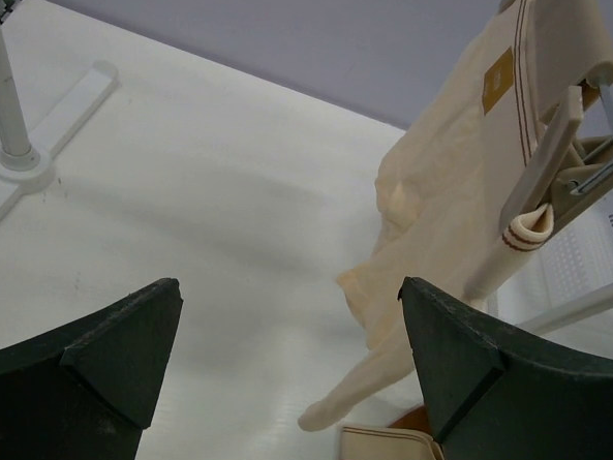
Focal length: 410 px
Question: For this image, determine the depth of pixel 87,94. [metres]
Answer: Approximately 0.519 m.

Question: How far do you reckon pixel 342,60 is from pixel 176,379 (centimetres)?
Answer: Approximately 51.3 cm.

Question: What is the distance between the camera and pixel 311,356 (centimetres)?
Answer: Approximately 46.4 cm.

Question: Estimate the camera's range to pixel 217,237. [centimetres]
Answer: Approximately 49.7 cm.

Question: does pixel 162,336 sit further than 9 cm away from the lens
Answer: Yes.

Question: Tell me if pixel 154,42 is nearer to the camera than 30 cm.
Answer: No.

